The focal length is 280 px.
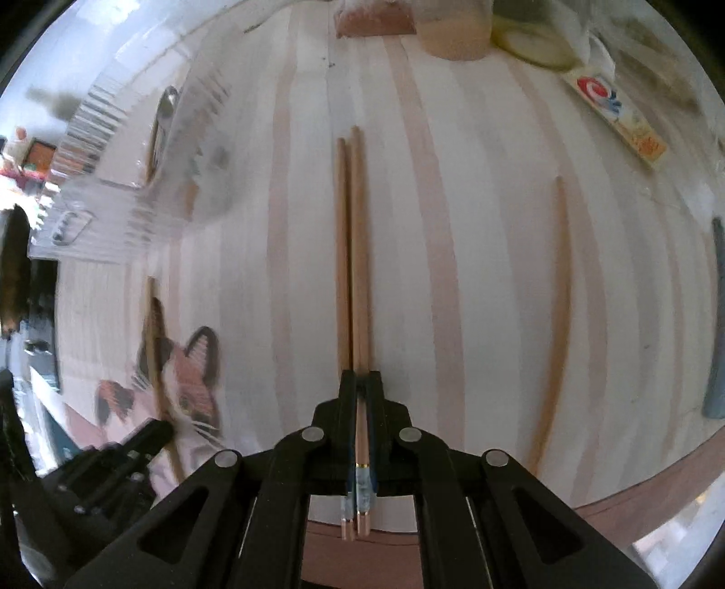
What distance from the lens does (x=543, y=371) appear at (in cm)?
10.7

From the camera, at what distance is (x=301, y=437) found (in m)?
0.073

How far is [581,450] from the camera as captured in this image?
95 mm

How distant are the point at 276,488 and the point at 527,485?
0.200 feet

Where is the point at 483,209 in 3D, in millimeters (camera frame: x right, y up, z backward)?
(56, 45, -116)

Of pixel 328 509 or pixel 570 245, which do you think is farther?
pixel 328 509

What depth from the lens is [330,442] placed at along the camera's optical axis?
74mm

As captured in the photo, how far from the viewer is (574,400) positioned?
9.8 cm

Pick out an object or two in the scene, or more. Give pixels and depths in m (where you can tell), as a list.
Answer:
- lone chopstick [559, 295]: 0.103 m
- dark phone [47, 325]
- printed packet [621, 118]

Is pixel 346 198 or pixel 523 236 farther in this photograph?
pixel 346 198

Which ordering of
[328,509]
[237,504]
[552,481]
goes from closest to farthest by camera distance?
[237,504] → [552,481] → [328,509]

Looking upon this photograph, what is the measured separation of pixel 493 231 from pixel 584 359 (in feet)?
0.245

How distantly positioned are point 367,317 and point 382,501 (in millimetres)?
102

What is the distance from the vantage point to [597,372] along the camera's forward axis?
0.308 ft

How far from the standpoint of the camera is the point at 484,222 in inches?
4.58

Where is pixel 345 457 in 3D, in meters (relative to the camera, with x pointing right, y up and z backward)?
(-0.005, -0.042, -0.069)

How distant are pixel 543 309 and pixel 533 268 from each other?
19mm

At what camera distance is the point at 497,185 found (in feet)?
0.370
